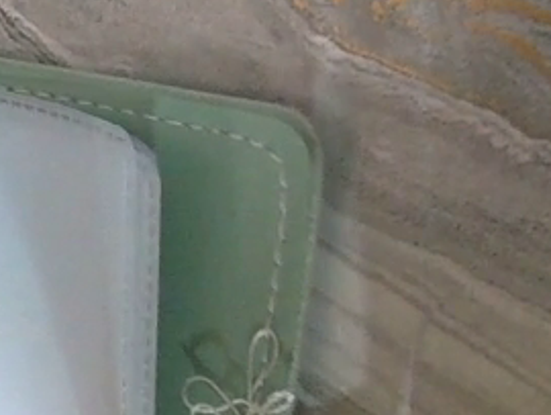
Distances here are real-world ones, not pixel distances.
(1) Determine the distance from the spot at (x=460, y=164) to the spot at (x=307, y=403).
Solution: around 34 mm
(2) Determine the distance from the spot at (x=435, y=221) to the spot at (x=162, y=391).
Solution: around 40 mm
(3) Determine the distance from the spot at (x=215, y=409) to the spot at (x=270, y=360).
Solution: around 10 mm
(4) I want to know how far the spot at (x=435, y=221) is from the camera.
Solution: around 85 mm
(5) Estimate the camera's range to the spot at (x=162, y=391).
Solution: around 99 mm
